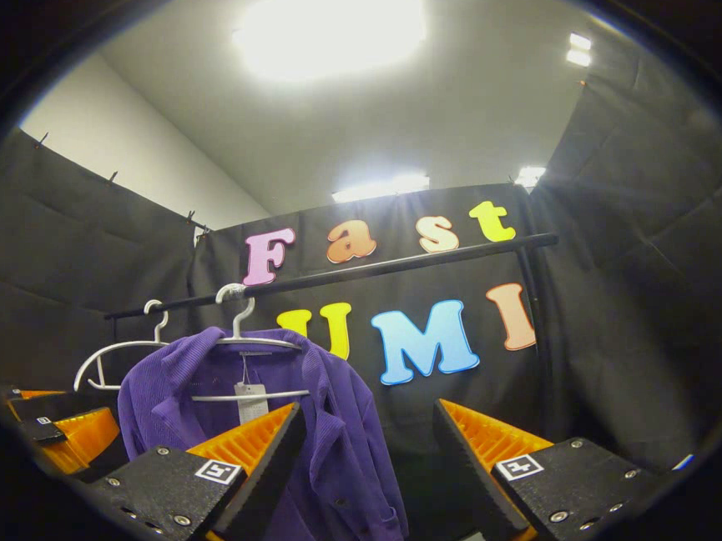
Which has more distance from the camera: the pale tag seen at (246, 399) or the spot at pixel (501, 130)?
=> The spot at pixel (501, 130)
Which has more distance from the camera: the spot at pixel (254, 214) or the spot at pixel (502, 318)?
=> The spot at pixel (254, 214)
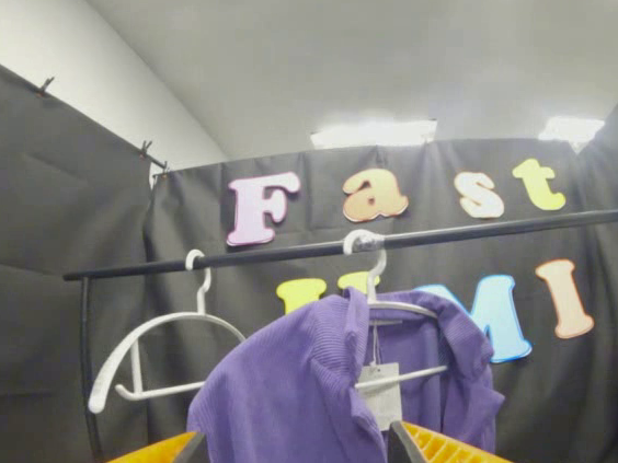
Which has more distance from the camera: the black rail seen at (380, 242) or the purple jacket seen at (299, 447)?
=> The black rail
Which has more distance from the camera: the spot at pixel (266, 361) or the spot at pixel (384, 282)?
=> The spot at pixel (384, 282)
